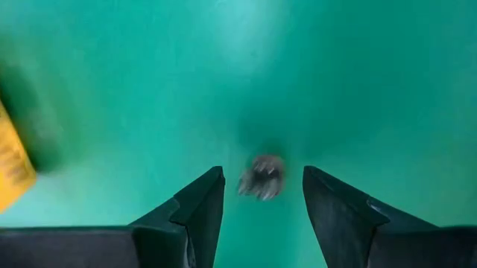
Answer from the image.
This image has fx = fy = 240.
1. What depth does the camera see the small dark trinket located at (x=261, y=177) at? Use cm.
11.1 centimeters.
